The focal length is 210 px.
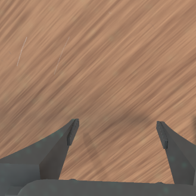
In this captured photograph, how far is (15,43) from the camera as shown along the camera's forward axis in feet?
0.52

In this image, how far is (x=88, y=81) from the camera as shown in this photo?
163 millimetres

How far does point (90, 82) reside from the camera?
6.42 inches

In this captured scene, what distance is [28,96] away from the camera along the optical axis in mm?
171
